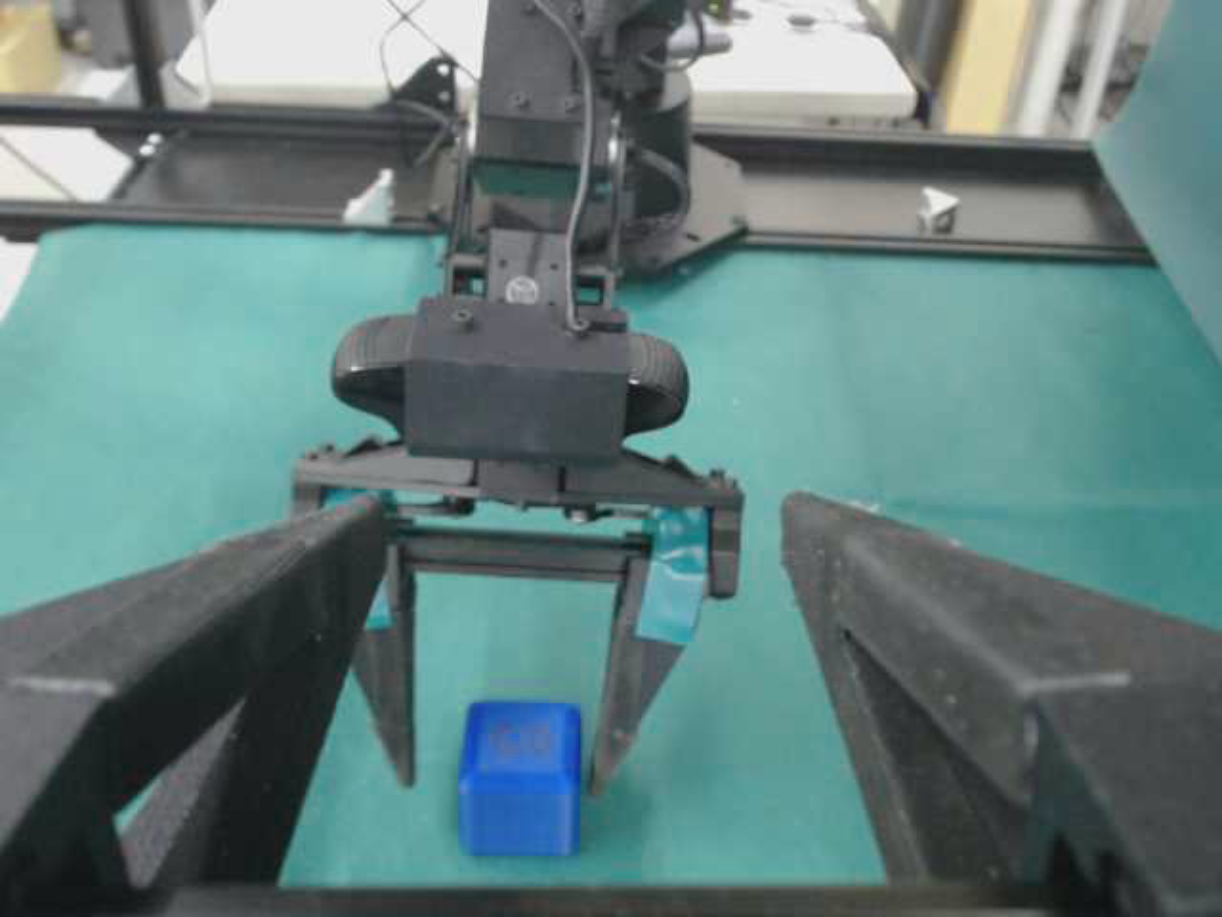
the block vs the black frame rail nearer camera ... The block
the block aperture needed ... 4.0 cm
